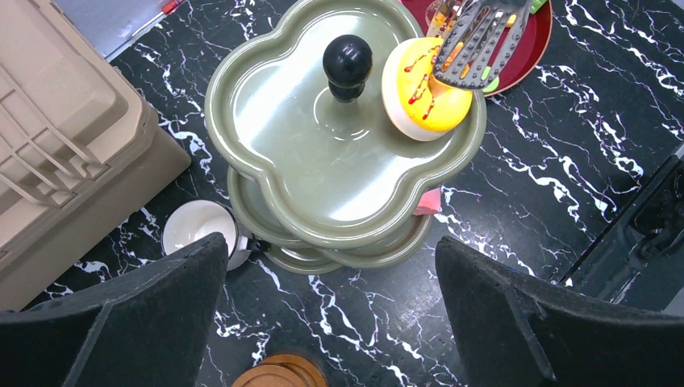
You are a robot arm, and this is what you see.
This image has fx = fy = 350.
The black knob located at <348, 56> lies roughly 104mm from the fingertips.
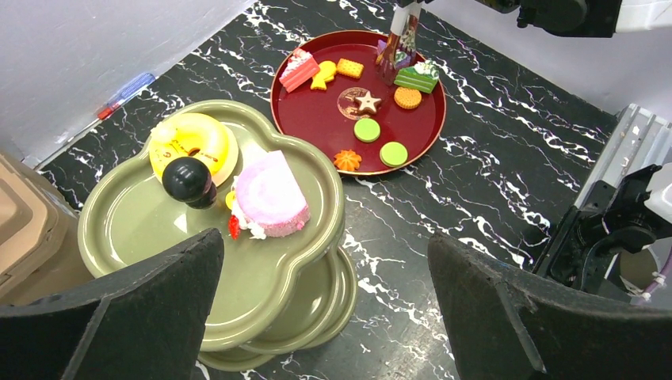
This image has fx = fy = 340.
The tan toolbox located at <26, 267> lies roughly 348mm from the fingertips.
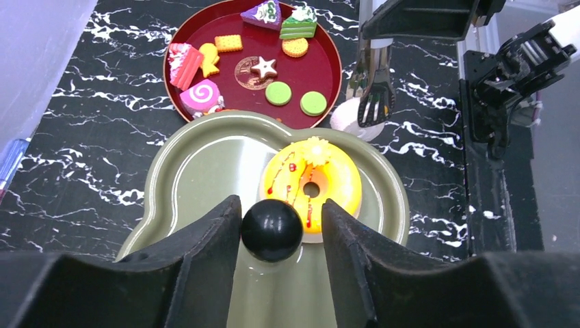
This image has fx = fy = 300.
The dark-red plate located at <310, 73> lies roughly 430mm from the fingertips.
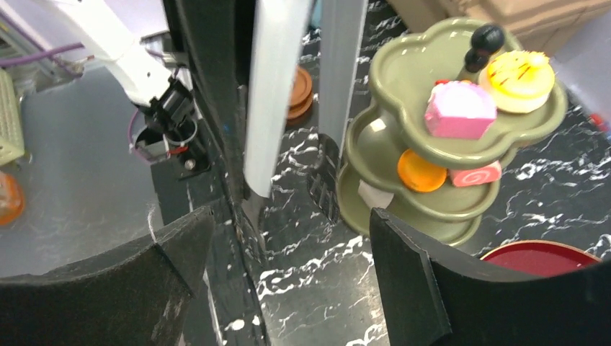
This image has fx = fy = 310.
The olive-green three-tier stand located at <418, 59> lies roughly 305mm from the fingertips.
